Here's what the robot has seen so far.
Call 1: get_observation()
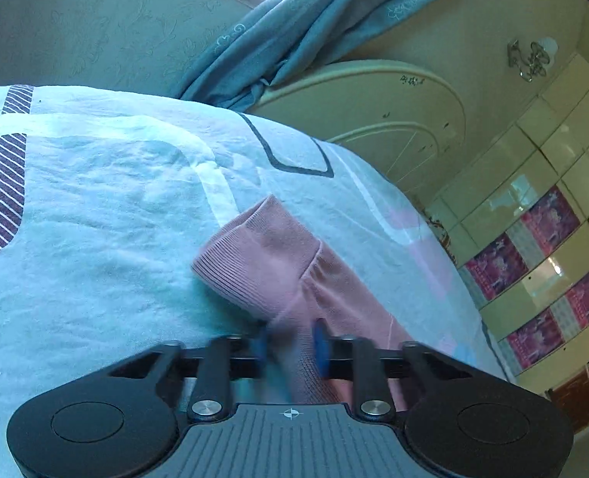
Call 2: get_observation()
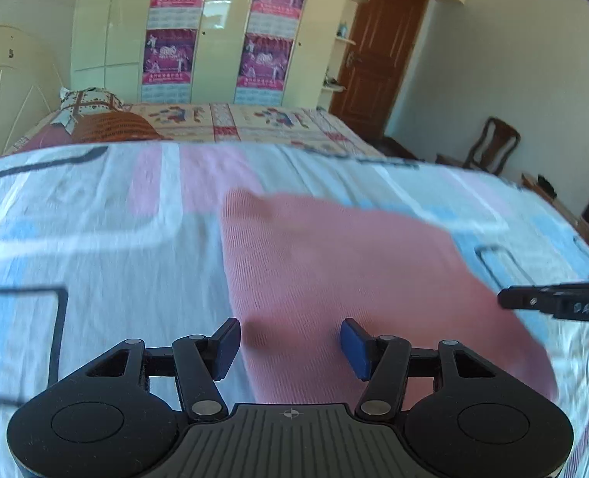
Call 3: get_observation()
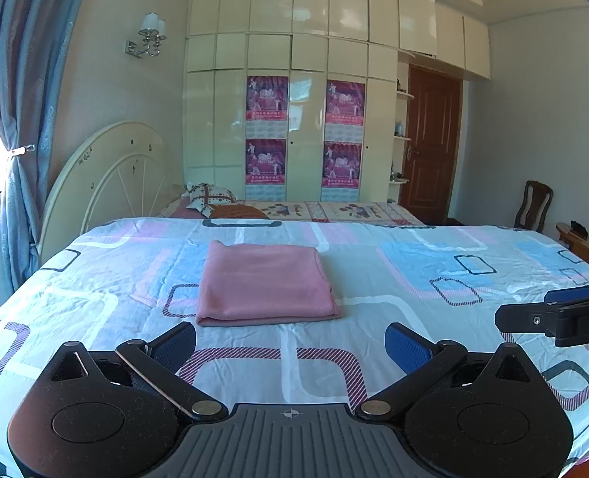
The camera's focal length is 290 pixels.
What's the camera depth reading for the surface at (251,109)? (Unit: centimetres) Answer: 253.4cm
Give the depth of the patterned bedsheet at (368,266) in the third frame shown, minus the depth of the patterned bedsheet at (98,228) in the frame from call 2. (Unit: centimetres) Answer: 42.8cm
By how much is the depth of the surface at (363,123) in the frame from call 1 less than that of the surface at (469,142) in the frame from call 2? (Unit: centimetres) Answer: 155.4cm
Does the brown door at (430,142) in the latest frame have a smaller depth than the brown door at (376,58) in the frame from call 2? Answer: Nope
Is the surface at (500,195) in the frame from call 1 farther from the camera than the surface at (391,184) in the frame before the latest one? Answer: Yep
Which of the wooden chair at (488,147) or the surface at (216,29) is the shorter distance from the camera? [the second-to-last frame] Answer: The surface at (216,29)
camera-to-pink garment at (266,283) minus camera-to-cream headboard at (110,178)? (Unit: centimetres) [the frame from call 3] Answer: -66.5cm
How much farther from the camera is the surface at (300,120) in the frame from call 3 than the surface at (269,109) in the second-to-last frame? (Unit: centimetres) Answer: 91.8cm
